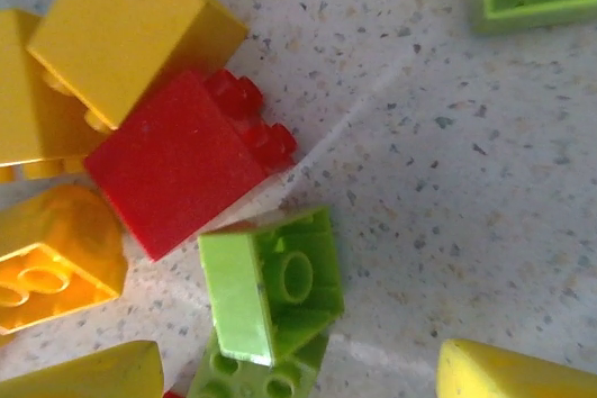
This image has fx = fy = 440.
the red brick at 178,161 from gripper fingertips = 5.3 centimetres
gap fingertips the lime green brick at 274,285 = 2.0 centimetres
